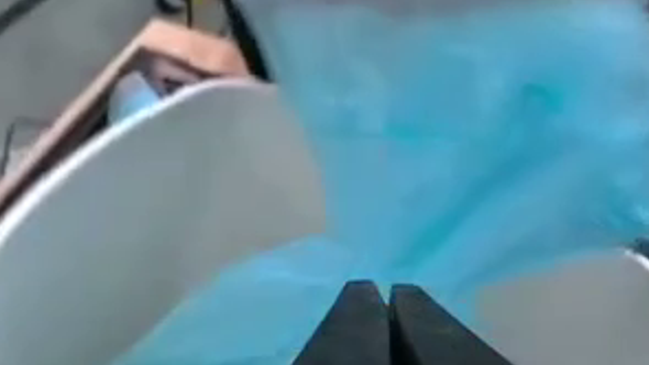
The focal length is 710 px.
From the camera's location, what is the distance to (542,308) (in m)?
0.32

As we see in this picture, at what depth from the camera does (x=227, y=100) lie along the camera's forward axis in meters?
0.31

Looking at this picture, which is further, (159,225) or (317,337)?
(159,225)

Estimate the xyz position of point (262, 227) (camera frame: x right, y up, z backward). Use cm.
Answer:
(-2.9, -2.1, -33.3)

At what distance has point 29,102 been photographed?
80.66 inches

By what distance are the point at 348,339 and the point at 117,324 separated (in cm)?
22.5

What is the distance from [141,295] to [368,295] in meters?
0.22

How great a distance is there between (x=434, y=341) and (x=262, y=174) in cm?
24.4

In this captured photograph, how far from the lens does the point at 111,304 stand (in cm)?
27.9

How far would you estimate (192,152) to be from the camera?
11.92 inches

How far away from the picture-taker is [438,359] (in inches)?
3.08

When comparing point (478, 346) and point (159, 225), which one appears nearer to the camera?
point (478, 346)

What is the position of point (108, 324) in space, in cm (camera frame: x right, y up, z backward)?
(-8.5, -5.6, -28.0)

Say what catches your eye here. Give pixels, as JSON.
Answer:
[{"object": "light-blue bag", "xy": [504, 124]}]

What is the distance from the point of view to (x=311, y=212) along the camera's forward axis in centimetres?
32.7

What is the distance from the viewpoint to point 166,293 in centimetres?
31.6

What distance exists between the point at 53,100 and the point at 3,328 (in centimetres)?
200.7
